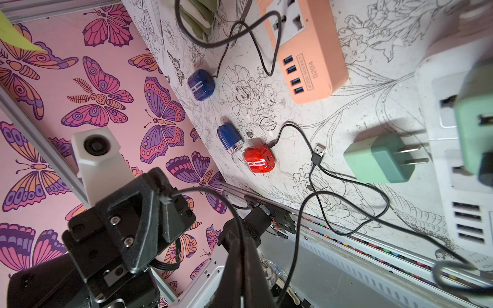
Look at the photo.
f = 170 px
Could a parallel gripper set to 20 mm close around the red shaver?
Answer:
No
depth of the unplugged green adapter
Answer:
163 mm
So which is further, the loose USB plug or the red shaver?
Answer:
The red shaver
